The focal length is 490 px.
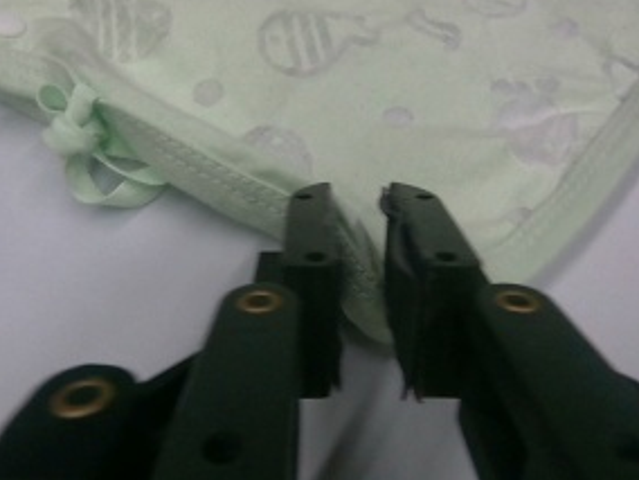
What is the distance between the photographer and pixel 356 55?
16.7 centimetres

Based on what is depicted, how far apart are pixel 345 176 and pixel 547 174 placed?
58 millimetres

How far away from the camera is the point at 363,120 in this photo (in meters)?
0.151

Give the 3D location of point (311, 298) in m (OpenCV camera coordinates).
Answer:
(-0.001, 0.010, 0.080)

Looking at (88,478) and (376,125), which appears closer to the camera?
(88,478)

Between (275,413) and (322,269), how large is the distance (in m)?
0.031

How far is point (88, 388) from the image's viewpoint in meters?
0.060

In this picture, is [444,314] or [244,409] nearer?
[244,409]

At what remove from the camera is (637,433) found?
4.7 cm

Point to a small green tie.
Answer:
(91, 154)

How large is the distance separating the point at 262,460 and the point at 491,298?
1.54 inches

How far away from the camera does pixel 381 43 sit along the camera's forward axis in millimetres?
170

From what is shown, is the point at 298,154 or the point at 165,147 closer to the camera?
the point at 165,147

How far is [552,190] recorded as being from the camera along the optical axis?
13.5 centimetres

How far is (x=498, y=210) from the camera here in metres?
0.130

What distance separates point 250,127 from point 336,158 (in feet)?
0.090

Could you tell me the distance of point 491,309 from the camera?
0.216 feet

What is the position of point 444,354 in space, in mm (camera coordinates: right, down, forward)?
(20, 18, 77)
